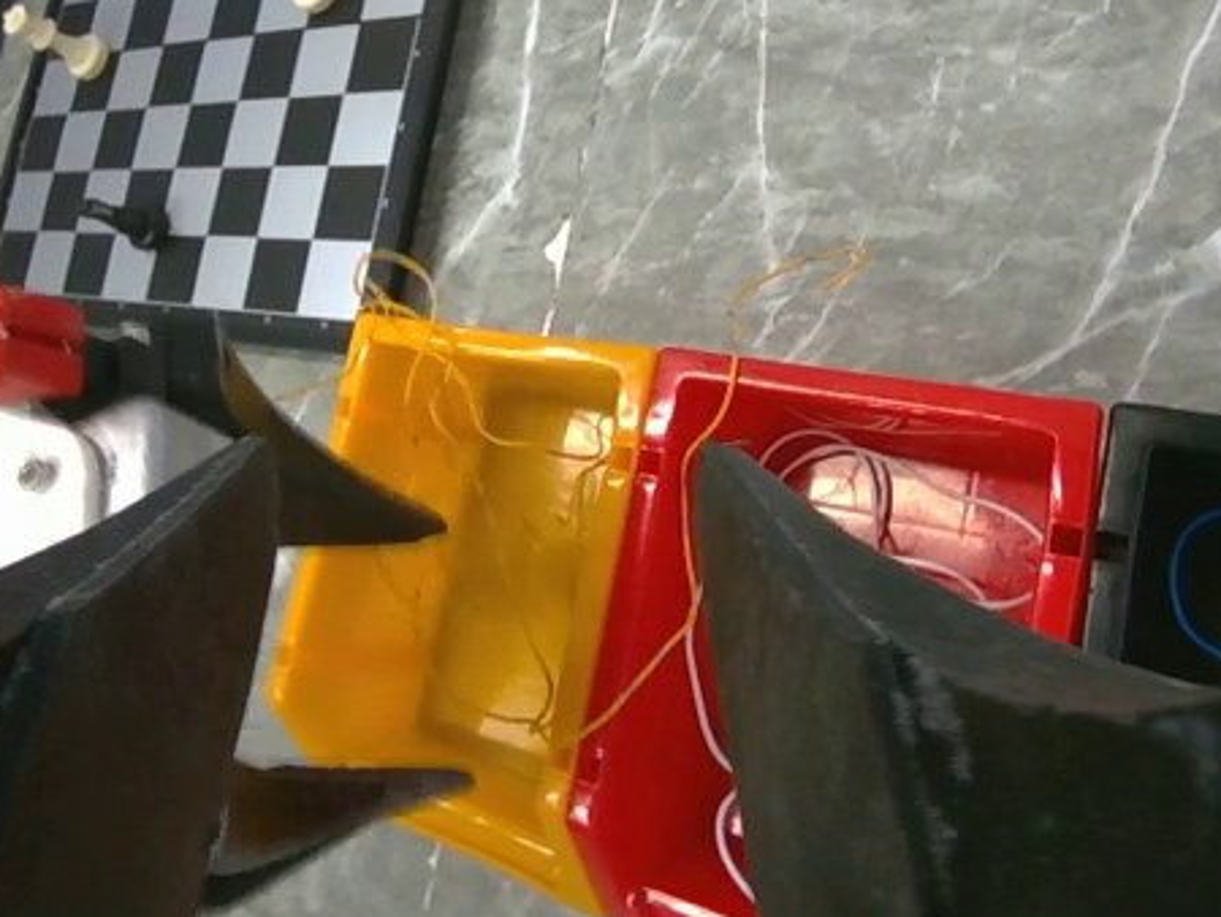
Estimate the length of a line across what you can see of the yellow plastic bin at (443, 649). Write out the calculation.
True span ≈ 17.6 cm
Opposite edges: (431, 833), (481, 331)
Apparent span = √((481 − 431)² + (833 − 331)²) = 504 px
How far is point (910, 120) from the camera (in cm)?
37.8
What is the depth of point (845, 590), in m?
0.091
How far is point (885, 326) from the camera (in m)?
0.366
